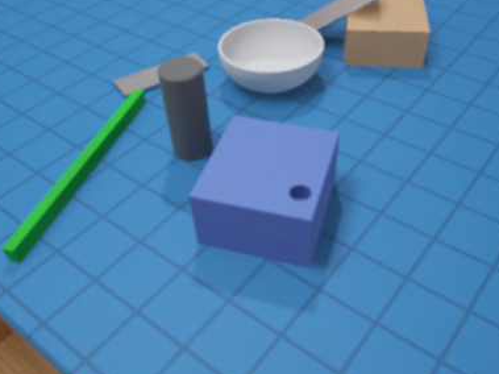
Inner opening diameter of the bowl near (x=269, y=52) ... 10.4 centimeters
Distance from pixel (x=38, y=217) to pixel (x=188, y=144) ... 13.7 centimeters
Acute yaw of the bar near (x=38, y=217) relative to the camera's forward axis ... 21 deg
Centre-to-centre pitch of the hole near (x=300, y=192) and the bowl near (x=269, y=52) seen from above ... 23.3 centimeters
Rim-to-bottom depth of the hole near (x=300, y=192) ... 1.3 centimeters
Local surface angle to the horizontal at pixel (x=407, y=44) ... 90 deg
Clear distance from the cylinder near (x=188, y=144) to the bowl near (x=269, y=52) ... 6.7 centimeters
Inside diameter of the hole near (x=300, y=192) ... 1.6 centimeters
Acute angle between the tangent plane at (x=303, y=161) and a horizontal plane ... 0 deg
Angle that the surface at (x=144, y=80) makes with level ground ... 2 deg
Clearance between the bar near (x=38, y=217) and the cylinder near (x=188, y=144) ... 5.8 centimeters
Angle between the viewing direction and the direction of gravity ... 46 deg
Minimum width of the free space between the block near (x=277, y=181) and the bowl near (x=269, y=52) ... 8.9 centimeters
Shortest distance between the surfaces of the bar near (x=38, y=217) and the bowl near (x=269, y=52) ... 8.5 centimeters
